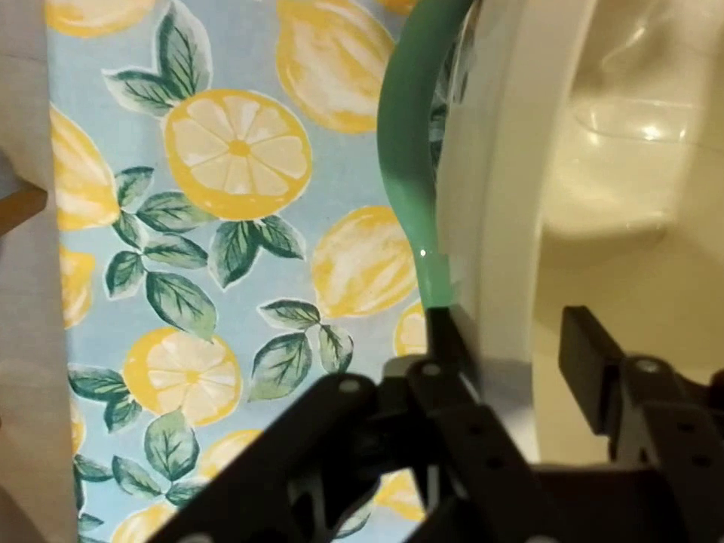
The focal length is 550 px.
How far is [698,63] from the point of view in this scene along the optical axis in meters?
0.263

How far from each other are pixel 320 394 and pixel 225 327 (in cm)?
26.2

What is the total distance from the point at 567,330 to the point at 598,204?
16.6cm

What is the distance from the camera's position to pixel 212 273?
1.156 feet

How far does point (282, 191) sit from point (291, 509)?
0.857 feet

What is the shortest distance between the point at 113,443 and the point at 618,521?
0.390m

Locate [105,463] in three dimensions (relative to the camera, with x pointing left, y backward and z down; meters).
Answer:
(0.179, -0.405, 0.135)

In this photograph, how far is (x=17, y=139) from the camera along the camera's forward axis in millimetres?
1129

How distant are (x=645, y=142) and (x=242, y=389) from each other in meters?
0.294

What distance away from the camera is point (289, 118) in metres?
0.319

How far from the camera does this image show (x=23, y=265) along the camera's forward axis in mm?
1190

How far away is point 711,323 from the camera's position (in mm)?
237

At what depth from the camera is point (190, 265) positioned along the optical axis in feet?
1.148

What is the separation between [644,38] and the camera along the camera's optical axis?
267mm

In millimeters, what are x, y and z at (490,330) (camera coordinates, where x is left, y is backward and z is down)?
(-31, -131, 14)

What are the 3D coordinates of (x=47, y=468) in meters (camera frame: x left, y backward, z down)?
(0.737, -1.377, 0.466)

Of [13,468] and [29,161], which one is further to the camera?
[13,468]

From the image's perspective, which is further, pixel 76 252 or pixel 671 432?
pixel 76 252

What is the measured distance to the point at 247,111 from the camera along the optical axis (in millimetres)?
318

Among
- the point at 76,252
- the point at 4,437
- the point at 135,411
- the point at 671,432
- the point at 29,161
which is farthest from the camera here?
the point at 4,437

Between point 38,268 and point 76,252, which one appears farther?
point 38,268

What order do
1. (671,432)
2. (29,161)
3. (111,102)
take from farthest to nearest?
(29,161)
(111,102)
(671,432)

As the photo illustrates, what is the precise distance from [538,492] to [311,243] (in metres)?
0.279
